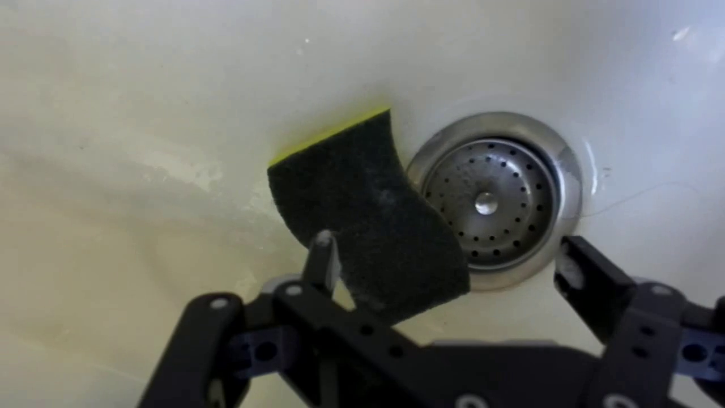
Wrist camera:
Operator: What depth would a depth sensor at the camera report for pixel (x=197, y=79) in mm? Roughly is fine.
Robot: 216 millimeters
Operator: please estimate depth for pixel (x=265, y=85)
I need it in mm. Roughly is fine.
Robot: 218 millimeters
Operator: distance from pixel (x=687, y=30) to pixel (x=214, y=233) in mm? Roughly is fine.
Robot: 278 millimeters
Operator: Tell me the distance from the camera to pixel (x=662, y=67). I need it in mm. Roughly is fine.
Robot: 221 millimeters
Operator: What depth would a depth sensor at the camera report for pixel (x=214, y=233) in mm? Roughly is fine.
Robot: 243 millimeters
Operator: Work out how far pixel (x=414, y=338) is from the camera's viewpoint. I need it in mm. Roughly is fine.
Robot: 272 millimeters
